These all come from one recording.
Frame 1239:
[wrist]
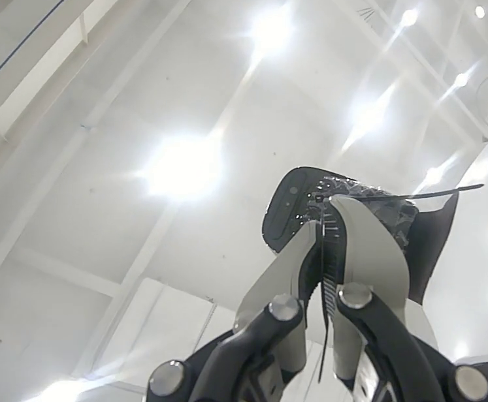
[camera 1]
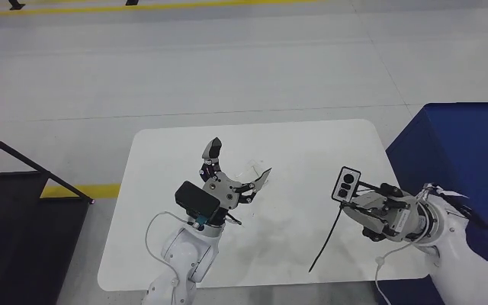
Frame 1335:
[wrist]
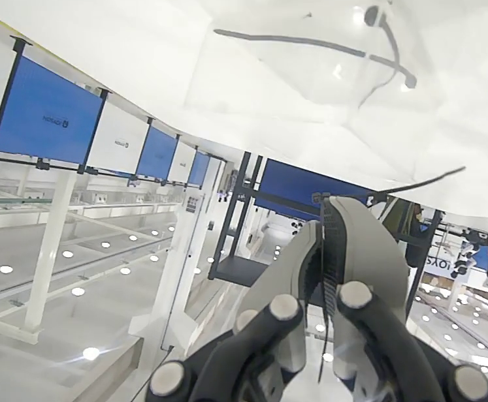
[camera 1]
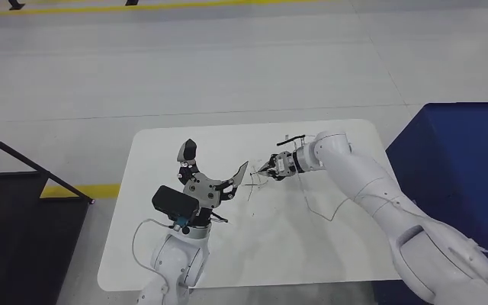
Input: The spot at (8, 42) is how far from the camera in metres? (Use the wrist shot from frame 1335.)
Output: Approximately 3.19 meters.
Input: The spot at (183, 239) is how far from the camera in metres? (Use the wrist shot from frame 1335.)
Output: Approximately 5.87 meters.
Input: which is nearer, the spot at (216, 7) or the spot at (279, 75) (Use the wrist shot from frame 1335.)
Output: The spot at (216, 7).
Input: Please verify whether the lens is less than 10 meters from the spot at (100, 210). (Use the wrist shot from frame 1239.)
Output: Yes.
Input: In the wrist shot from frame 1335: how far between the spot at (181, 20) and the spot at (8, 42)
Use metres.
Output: Approximately 3.91 meters.
